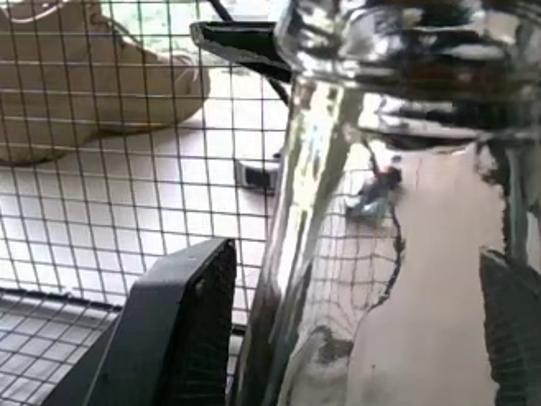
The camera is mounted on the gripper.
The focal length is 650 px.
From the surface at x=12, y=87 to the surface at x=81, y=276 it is 21.9 centimetres.
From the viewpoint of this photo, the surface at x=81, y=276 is 35.6 centimetres away.
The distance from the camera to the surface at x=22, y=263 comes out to 37.1 centimetres.
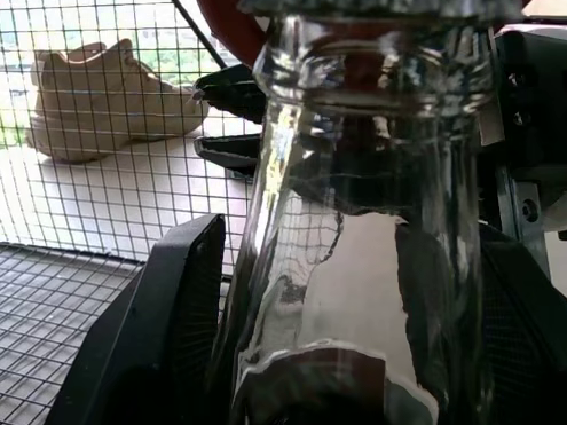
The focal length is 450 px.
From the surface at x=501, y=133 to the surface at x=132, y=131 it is 50.7 centimetres.
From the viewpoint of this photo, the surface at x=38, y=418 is 20.2 centimetres away.
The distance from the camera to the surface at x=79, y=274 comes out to 31.0 centimetres.
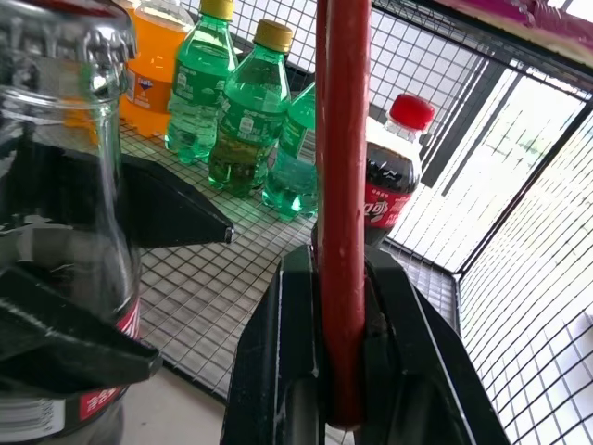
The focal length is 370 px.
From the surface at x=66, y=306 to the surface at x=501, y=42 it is 18.6 centimetres.
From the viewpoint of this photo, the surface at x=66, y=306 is 8.4 centimetres away.
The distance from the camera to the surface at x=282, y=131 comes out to 32.7 centimetres.
